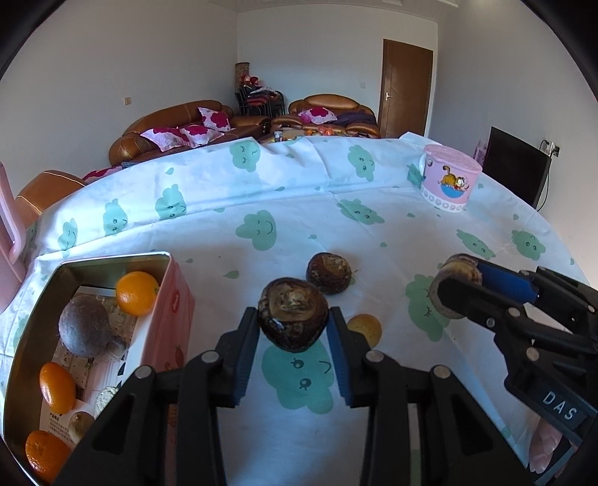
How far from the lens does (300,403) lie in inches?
4.56

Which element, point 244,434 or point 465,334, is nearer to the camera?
point 244,434

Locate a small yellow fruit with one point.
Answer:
(364, 329)

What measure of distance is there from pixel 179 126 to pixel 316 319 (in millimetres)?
2805

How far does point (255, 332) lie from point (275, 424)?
6.1cm

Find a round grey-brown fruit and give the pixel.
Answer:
[85,325]

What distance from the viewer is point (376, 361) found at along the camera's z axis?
73mm

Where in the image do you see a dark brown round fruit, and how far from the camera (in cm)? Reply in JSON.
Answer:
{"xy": [293, 313], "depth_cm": 10.7}

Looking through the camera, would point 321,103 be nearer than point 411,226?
No

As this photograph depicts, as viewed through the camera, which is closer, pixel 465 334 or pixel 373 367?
pixel 373 367

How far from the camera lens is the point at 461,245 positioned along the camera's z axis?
0.752ft

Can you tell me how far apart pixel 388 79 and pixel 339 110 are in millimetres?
1187

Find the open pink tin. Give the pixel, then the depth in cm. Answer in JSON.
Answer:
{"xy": [176, 303], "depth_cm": 13.6}

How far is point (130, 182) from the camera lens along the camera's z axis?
254 mm

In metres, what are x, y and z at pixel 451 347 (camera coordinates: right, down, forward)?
(0.122, 0.070, 0.134)

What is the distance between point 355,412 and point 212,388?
9.3 centimetres

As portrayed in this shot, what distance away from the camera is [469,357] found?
125 millimetres

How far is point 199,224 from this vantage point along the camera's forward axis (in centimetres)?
25.2

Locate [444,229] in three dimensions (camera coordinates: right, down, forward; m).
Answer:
(0.203, -0.035, 0.255)

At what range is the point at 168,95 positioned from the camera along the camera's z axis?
2.039 m

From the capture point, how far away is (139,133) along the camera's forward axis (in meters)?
1.659
